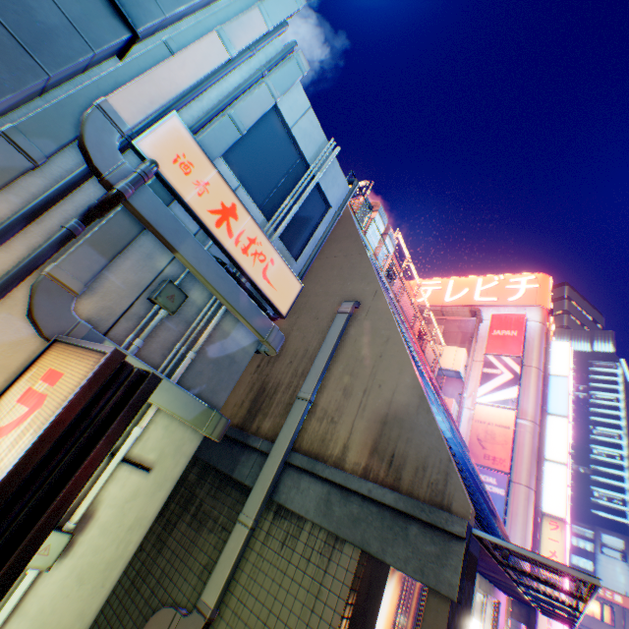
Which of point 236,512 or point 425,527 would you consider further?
point 236,512

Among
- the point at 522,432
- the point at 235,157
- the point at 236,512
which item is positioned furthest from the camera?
the point at 522,432

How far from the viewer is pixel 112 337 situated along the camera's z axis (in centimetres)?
336

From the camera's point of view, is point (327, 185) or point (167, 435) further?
point (327, 185)

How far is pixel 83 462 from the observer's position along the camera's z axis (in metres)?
1.82

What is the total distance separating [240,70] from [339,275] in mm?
4724

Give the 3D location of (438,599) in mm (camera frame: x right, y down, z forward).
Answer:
(1403, 3211, 3549)

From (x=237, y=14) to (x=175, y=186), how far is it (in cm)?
288

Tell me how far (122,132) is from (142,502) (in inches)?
157

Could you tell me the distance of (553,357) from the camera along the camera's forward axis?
26188 mm

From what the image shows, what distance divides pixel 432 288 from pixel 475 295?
4.60 m

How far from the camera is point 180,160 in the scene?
11.8 ft

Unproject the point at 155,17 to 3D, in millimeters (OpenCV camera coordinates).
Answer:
(-1620, -3033, 3209)

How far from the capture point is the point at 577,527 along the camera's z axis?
55.2 m

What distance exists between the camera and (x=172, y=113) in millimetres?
3514

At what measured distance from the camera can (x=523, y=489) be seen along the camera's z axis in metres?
20.4

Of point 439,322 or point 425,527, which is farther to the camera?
point 439,322

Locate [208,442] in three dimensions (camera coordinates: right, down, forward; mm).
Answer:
(-2202, 2673, 6555)

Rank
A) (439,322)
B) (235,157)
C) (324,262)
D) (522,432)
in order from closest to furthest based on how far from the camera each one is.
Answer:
(235,157)
(324,262)
(522,432)
(439,322)

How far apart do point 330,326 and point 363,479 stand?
305 centimetres

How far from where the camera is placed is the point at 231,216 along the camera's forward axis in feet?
13.6

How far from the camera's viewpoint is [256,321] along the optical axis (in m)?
4.39

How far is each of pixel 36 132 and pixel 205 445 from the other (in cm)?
575
